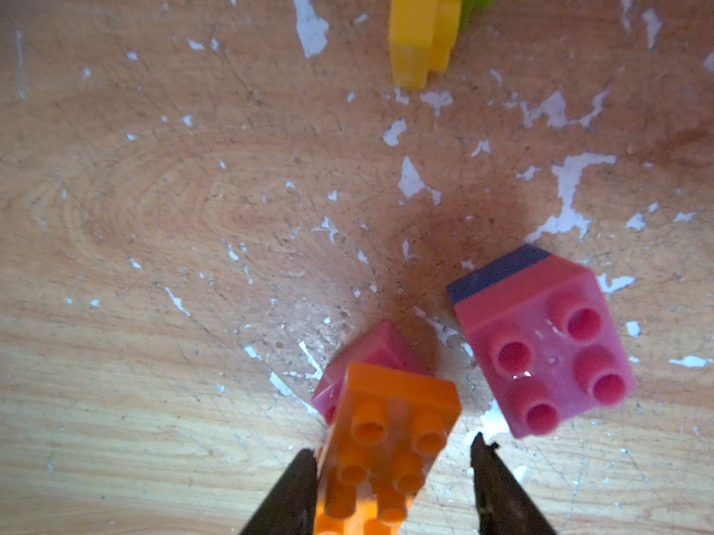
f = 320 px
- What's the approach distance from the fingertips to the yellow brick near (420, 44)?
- The axial distance from the jaws to the yellow brick near (420, 44) is 2.1 centimeters.
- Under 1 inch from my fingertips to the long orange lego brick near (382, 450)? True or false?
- True.
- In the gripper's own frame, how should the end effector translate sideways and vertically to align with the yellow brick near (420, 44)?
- To center the yellow brick near (420, 44) on the tool axis, the gripper moves 0.4 centimeters right and 9.9 centimeters up.
